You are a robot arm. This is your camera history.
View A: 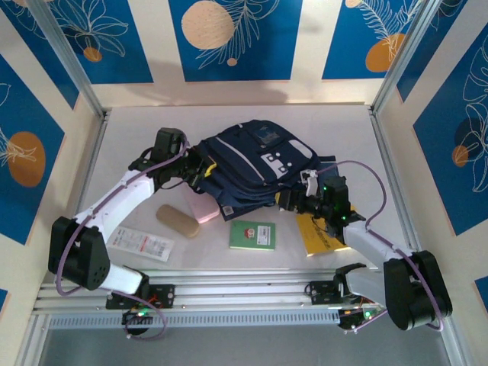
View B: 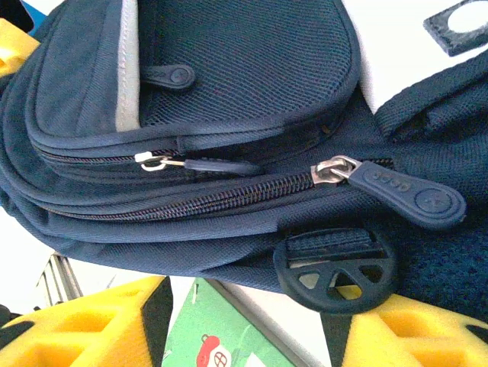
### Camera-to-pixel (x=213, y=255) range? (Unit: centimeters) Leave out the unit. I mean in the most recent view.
11

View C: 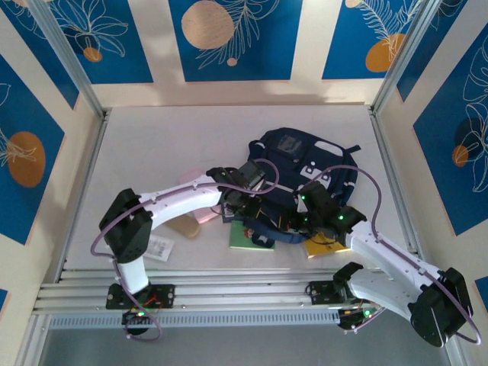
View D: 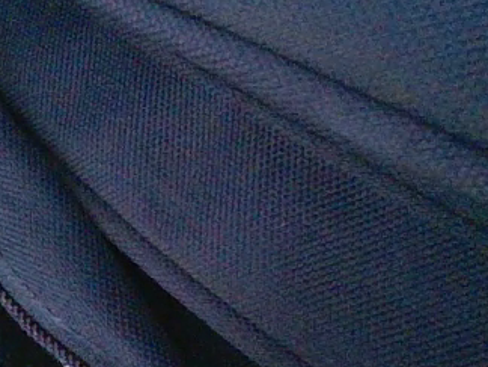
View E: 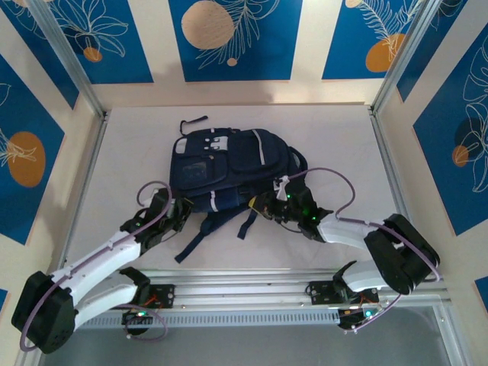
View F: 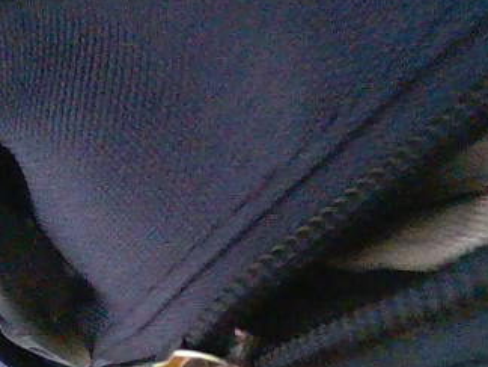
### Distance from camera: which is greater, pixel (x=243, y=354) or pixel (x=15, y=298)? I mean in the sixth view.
pixel (x=15, y=298)

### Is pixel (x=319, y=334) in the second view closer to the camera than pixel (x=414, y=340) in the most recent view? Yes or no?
no

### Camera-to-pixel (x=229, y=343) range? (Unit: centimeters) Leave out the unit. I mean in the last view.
8

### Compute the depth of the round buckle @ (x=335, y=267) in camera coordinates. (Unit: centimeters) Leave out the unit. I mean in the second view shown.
8

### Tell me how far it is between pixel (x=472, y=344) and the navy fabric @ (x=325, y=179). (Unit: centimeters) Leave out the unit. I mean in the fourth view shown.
3

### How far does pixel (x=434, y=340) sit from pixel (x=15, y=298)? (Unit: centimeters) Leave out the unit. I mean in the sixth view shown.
7

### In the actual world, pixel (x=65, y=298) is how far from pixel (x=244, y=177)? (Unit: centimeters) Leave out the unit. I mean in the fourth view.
4

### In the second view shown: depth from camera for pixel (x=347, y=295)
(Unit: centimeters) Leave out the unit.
8

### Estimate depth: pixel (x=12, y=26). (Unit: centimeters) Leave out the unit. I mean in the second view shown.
21

